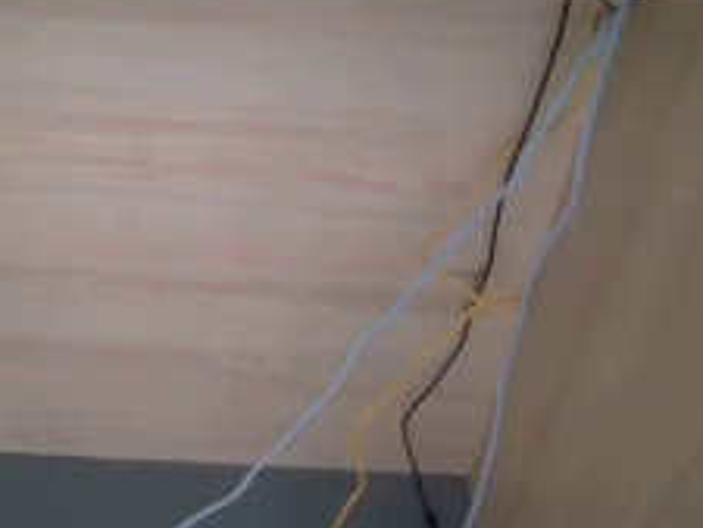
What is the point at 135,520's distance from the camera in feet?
4.202

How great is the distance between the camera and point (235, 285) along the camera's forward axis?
45.23 inches

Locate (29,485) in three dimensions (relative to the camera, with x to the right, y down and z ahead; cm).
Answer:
(-40.2, 28.1, 129.9)

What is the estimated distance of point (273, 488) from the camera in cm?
132.5

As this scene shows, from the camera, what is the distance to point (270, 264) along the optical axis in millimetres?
1128

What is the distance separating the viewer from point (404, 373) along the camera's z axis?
4.069 feet

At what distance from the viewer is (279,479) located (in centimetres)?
133.7

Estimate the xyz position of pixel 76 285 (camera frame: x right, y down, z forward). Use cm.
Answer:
(-29.7, 2.5, 114.0)

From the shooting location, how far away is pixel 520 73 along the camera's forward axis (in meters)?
0.977

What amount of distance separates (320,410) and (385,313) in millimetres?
181

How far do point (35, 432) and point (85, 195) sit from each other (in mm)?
395

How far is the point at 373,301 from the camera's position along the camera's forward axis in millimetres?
1166

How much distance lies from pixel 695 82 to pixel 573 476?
375 mm

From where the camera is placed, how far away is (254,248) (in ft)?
3.644

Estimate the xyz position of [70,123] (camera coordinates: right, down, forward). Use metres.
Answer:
(-0.266, -0.132, 1.005)

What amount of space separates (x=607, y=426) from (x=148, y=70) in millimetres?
514
